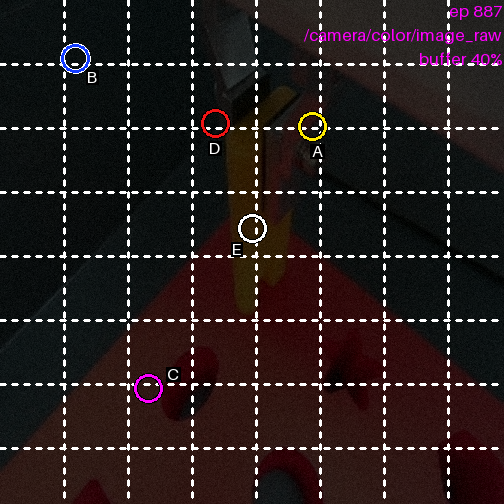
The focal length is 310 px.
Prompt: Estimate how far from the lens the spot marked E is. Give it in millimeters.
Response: 151

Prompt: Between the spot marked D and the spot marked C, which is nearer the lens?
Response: spot marked C

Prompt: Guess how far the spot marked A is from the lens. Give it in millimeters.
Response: 109

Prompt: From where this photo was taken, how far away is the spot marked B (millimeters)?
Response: 234

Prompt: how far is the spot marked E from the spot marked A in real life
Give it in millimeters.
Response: 53

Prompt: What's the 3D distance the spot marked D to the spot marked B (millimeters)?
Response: 164

